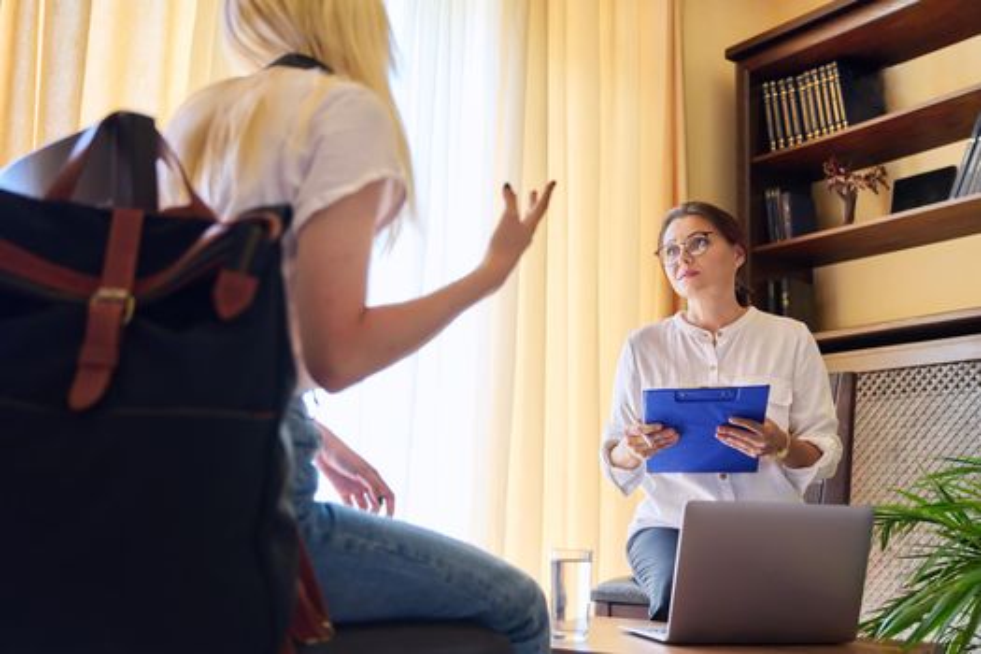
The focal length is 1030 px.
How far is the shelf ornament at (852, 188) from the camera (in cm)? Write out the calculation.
Edge pixels: (843, 162), (843, 224)
True size ≈ 19.4 cm
Size in pixels = 224 - 162 = 62 px
Distance = focal length * true size / size in pixels = 1030 * 19.4 / 62 = 322.3 cm
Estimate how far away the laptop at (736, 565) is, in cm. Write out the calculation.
Edge pixels: (628, 629), (858, 629)
True size ≈ 32.8 cm
Size in pixels = 858 - 628 = 230 px
Distance = focal length * true size / size in pixels = 1030 * 32.8 / 230 = 146.9 cm
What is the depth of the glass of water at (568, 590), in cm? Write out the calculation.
Edge pixels: (571, 549), (571, 641)
True size ≈ 13.8 cm
Size in pixels = 641 - 549 = 92 px
Distance = focal length * true size / size in pixels = 1030 * 13.8 / 92 = 154.5 cm
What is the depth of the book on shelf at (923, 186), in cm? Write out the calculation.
Edge pixels: (891, 197), (954, 181)
True size ≈ 19.5 cm
Size in pixels = sqrt((954 - 891)^2 + (197 - 181)^2) = 65 px
Distance = focal length * true size / size in pixels = 1030 * 19.5 / 65 = 309.0 cm
